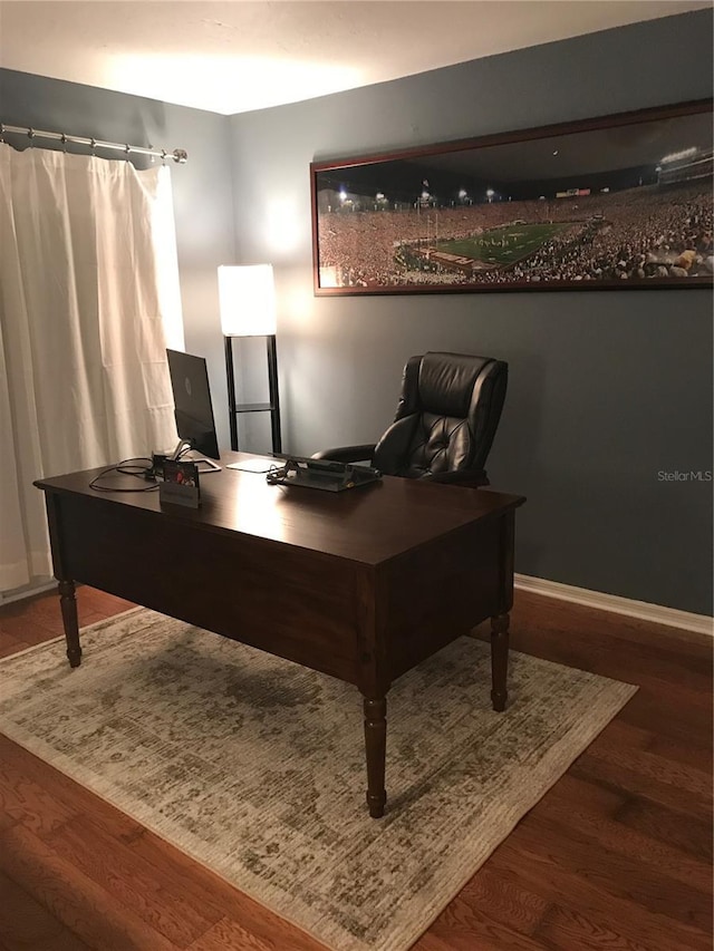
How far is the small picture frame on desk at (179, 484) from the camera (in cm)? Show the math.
Edge pixels: (179, 460), (179, 505)
Actual size ≈ 14.2 cm
Size in pixels = 505 - 460 = 45 px
Focal length ≈ 780 px
Depth = focal length * actual size / size in pixels = 780 * 14.2 / 45 = 246.1 cm
